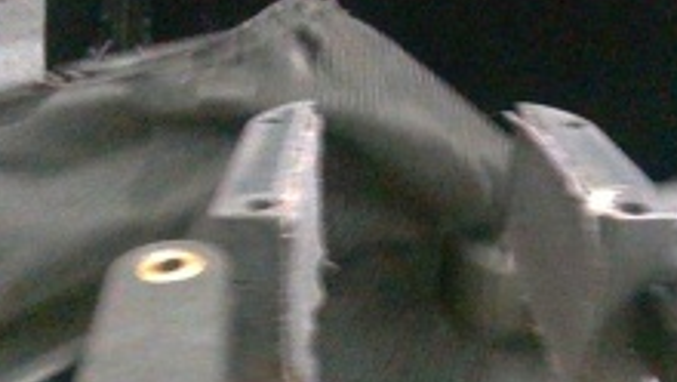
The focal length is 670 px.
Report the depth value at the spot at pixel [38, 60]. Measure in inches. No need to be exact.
80in
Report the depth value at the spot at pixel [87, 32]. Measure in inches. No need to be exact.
58in
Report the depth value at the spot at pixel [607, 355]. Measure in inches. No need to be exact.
3in
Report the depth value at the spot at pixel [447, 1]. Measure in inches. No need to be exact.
48in
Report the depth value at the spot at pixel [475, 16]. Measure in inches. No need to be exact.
47in
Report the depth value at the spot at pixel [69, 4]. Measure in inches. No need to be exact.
57in
